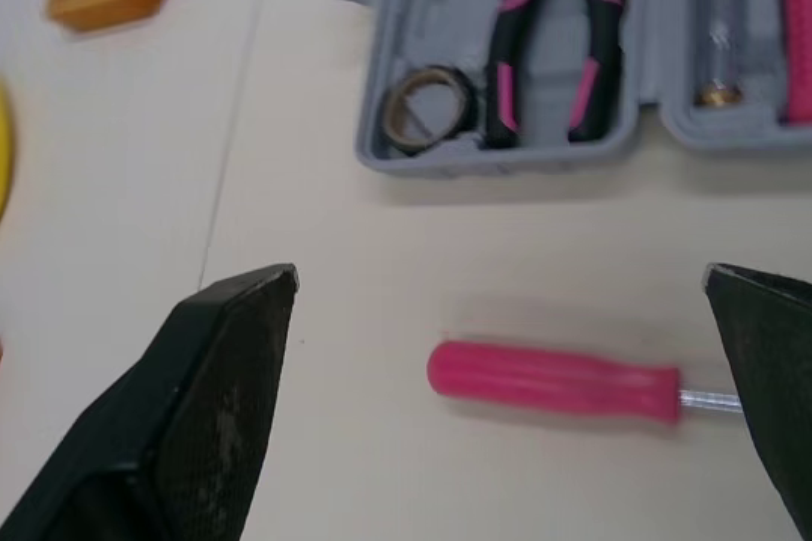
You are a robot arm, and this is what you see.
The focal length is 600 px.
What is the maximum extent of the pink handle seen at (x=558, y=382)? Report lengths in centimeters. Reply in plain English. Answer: Maybe 8.5 cm.
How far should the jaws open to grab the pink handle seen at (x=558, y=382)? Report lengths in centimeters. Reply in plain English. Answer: I'd say 1.8 cm.
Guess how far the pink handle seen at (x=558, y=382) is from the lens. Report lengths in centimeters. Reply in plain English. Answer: Roughly 19.3 cm from the viewpoint.
